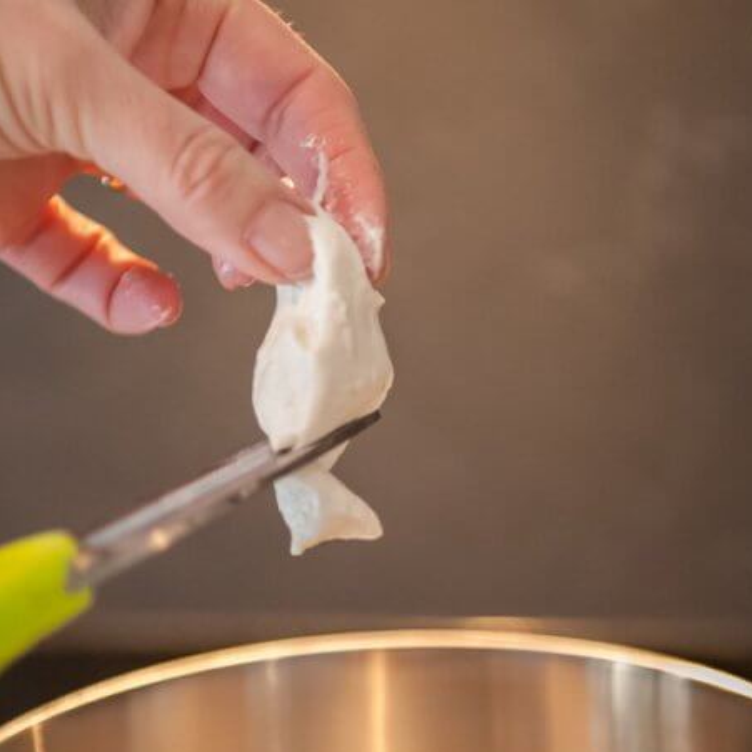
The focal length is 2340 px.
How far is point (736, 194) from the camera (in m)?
0.71
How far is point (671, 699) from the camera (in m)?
0.64
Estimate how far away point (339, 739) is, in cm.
66.9
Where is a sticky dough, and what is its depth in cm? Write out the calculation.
Pixel: (322, 384)
Edges: (315, 544), (329, 217)
Apparent size = sqrt((329 - 315)^2 + (544 - 217)^2) = 327 px
Physical size ≈ 7.8 cm
Depth = focal length * physical size / apparent size = 2340 * 7.8 / 327 = 55.8 cm
